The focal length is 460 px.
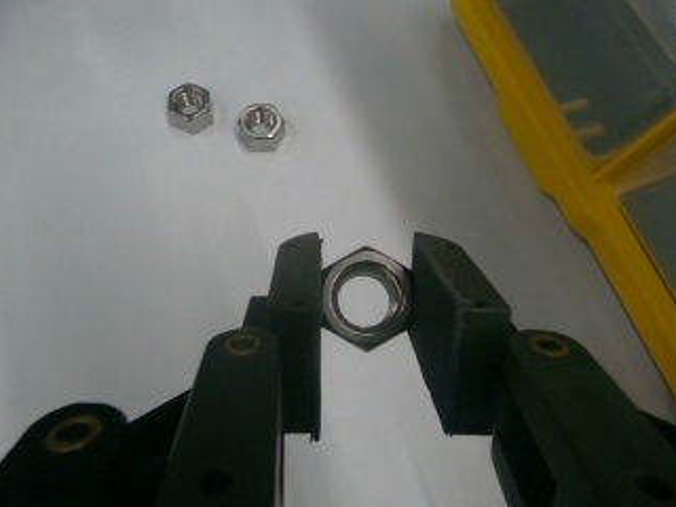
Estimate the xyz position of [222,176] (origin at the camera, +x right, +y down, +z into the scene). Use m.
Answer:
(-0.057, -0.038, 0.225)

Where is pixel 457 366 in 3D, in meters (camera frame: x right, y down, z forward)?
(0.020, 0.019, 0.076)

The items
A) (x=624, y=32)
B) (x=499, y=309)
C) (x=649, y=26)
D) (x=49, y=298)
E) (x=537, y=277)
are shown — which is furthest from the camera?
(x=537, y=277)

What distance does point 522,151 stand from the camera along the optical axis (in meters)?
0.238

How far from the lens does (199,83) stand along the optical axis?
0.242 m

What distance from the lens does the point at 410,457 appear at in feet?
0.622

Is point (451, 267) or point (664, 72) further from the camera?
point (664, 72)

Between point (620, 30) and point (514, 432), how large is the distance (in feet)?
0.582

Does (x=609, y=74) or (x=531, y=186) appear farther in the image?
(x=531, y=186)

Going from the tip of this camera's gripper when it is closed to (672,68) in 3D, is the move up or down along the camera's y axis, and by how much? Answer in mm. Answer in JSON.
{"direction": "up", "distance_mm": 70}

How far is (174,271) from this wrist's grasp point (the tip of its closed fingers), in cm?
12.4

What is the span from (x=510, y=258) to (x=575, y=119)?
0.230 ft

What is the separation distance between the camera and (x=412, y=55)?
0.851ft

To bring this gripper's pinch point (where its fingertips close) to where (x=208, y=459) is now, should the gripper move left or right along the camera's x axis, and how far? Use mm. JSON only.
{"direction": "left", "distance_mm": 20}

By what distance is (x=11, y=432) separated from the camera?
0.179 meters

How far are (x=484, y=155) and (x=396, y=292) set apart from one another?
0.171 meters

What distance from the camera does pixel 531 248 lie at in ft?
0.741

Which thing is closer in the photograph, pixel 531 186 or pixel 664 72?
pixel 664 72

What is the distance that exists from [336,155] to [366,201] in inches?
1.16

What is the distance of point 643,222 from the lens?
20.2 centimetres

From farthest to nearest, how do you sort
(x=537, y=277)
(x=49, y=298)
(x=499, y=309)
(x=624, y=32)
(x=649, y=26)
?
1. (x=537, y=277)
2. (x=49, y=298)
3. (x=624, y=32)
4. (x=649, y=26)
5. (x=499, y=309)

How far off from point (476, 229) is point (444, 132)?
5.6 cm

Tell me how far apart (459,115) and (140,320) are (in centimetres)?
19.0

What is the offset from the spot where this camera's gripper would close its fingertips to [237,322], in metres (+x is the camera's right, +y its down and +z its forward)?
(-0.050, 0.024, 0.089)

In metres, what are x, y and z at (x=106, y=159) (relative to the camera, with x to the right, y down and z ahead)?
(-0.114, -0.046, 0.223)

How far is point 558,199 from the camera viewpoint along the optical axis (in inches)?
8.78

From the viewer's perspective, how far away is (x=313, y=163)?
23.1 cm
